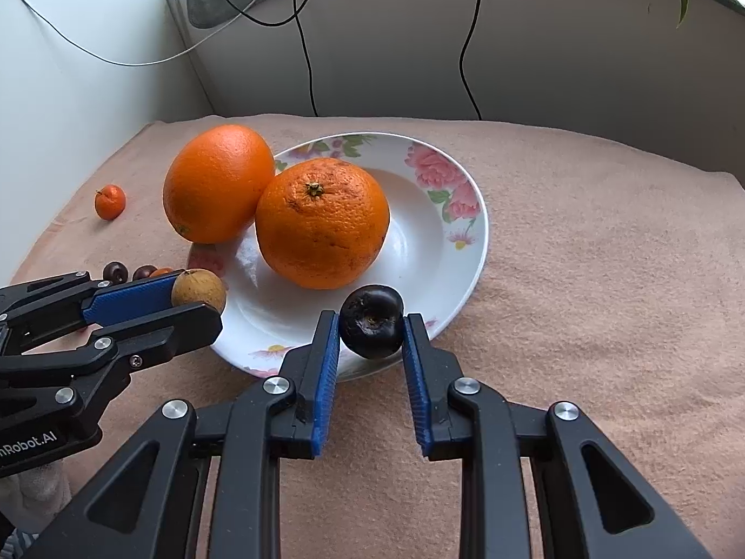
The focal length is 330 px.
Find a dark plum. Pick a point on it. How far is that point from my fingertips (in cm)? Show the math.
Where the fingertips would meet: at (369, 329), depth ≈ 12.9 cm
Dark plum: at (372, 321), depth ≈ 11.3 cm
Ahead = object depth - fingertip depth = 11.3 - 12.9 = -1.6 cm
Right of the fingertips ≈ 0.1 cm
Down from the fingertips ≈ -0.7 cm
Total distance = sqrt(ahead^2 + right^2 + down^2) = sqrt((-1.6)^2 + 0.1^2 + (-0.7)^2) = 1.7 cm
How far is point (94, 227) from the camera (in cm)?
30.2
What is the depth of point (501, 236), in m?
0.196
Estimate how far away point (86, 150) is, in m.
0.364
